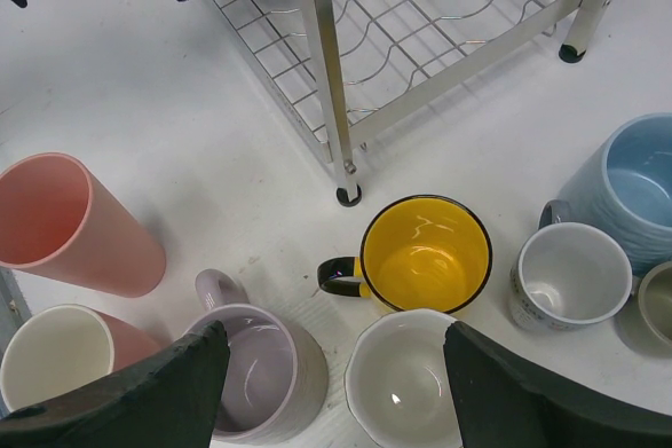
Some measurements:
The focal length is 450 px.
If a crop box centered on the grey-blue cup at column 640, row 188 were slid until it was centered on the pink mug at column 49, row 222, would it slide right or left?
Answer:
left
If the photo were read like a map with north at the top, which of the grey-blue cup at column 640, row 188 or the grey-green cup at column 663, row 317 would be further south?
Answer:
the grey-green cup
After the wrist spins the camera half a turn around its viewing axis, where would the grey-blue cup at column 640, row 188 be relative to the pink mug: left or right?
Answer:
left
